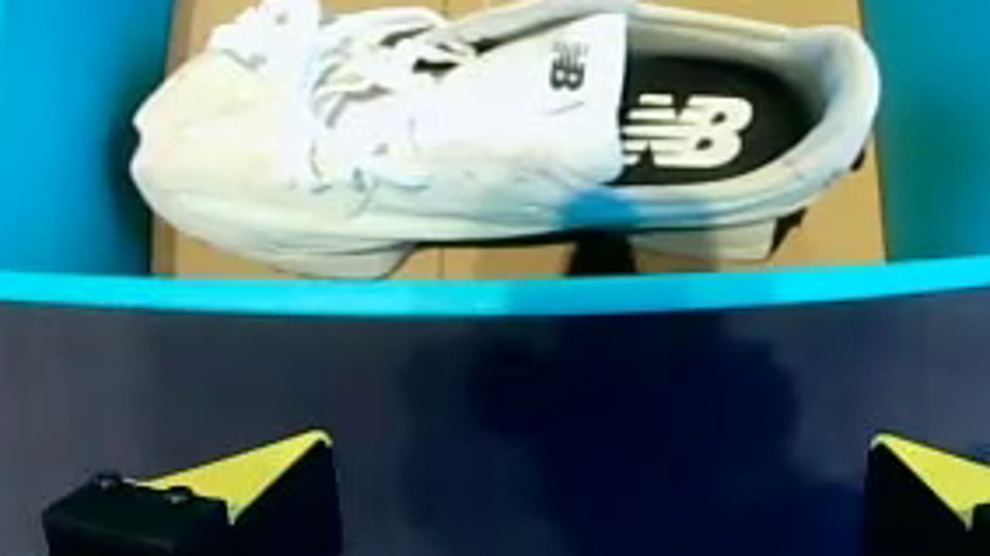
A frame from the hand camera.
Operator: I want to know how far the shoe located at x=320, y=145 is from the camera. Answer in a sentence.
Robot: The estimated depth of the shoe located at x=320, y=145 from the camera is 234 mm.
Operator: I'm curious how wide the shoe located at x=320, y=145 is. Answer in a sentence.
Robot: Edge to edge, the shoe located at x=320, y=145 spans 76 mm.
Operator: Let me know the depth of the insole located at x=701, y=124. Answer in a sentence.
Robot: The range from the camera to the insole located at x=701, y=124 is 288 mm.
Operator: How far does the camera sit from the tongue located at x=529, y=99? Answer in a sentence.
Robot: Along the camera's viewing axis, the tongue located at x=529, y=99 is 217 mm out.
